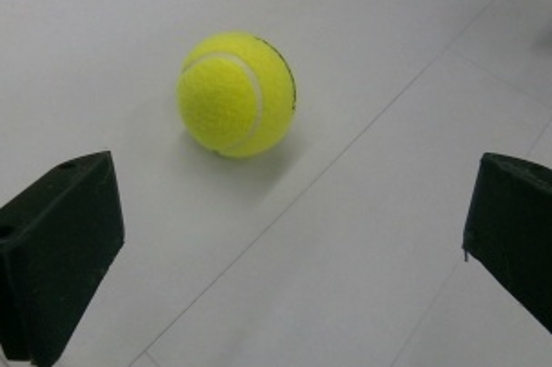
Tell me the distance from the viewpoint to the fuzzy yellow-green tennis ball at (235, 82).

19.1 cm

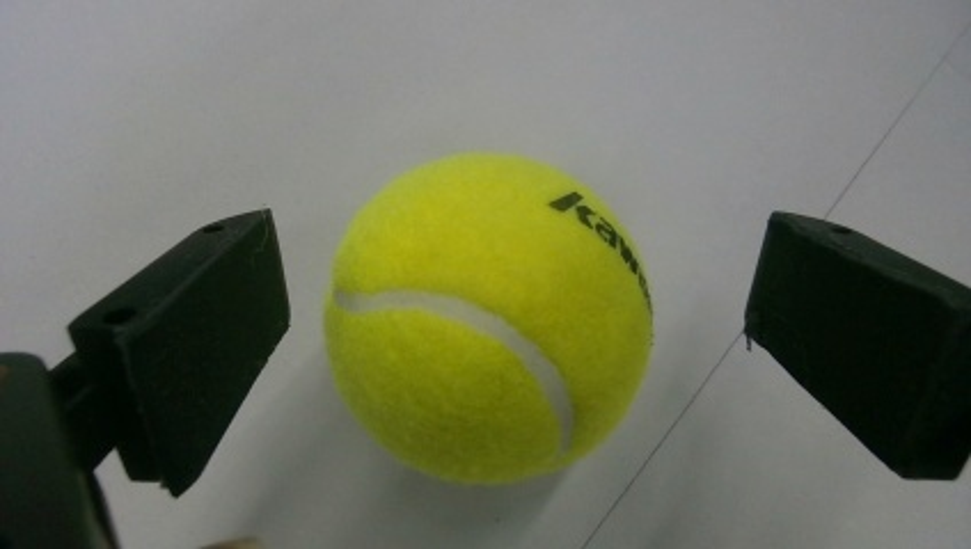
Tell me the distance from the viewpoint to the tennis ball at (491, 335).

7.3 cm

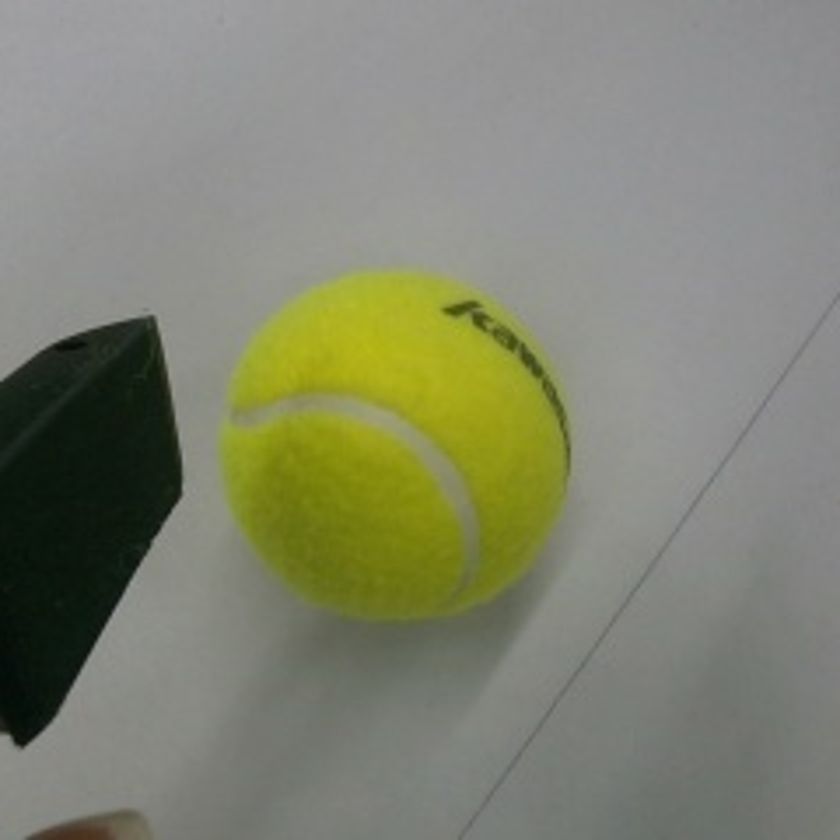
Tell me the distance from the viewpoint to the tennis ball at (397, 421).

11.8 cm

